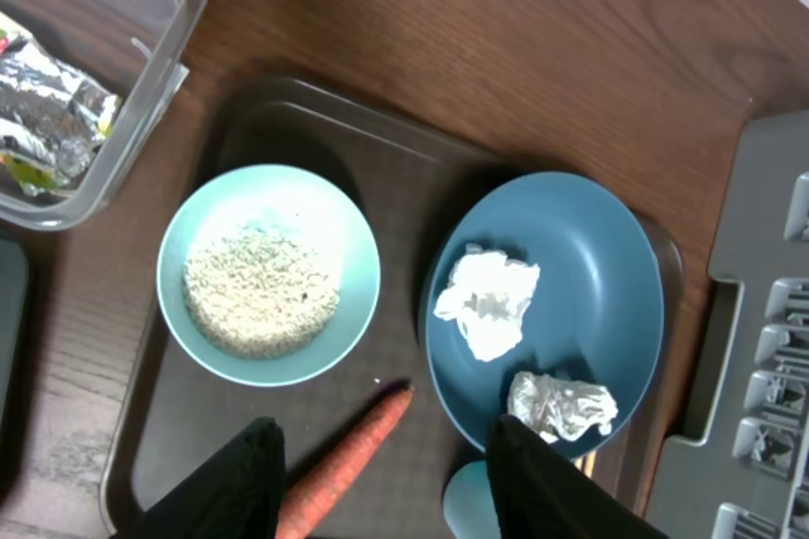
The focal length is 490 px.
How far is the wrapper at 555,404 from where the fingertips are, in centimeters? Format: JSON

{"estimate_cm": 28.2}

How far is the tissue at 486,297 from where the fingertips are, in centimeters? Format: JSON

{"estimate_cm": 24.8}

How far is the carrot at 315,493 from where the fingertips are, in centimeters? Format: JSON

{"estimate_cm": 22.9}

